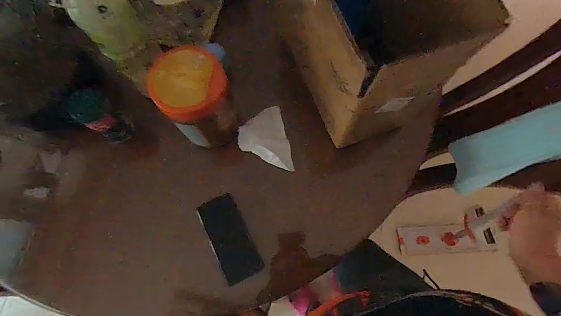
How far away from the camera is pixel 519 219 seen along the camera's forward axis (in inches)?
17.13

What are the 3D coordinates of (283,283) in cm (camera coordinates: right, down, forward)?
(0.5, 24.9, 56.5)

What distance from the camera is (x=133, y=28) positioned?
0.50 meters

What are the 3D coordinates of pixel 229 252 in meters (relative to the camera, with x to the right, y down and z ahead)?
(-0.102, 0.190, 0.574)

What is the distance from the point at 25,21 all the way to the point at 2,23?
4.6 cm

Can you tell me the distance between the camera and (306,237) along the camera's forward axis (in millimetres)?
595

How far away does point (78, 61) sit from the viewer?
1.898 feet

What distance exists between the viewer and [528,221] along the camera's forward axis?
424 millimetres

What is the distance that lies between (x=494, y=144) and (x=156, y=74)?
0.68 m

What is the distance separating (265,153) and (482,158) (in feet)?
1.54

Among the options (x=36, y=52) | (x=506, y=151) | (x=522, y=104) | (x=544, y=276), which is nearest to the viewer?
(x=544, y=276)

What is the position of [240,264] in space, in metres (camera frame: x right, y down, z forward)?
(-0.079, 0.212, 0.569)

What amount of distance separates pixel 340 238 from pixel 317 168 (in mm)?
155

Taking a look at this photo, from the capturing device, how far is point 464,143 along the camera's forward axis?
67.0 cm

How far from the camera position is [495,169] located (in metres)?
0.58

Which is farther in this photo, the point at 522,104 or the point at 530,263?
the point at 522,104

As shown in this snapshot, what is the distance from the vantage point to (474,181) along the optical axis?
625mm

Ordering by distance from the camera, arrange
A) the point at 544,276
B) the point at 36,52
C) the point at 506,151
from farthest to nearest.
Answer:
the point at 506,151 > the point at 36,52 > the point at 544,276

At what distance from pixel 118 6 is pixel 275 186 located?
1.395 ft

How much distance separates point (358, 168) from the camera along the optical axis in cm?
62.9

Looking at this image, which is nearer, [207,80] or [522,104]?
[207,80]

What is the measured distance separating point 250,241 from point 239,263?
0.151ft
